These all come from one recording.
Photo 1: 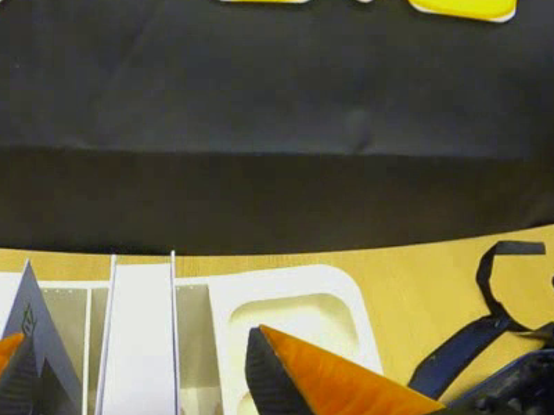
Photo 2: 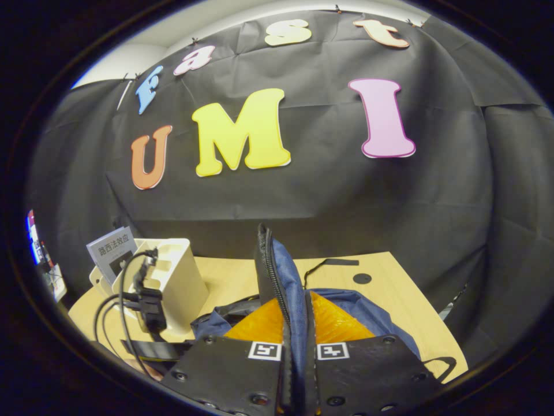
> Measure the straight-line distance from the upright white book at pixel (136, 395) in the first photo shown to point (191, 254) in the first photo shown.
41.0 cm
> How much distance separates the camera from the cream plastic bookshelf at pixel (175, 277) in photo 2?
33.9 cm
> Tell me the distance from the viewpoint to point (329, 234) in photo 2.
57.6 cm
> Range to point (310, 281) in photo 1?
28.9 cm
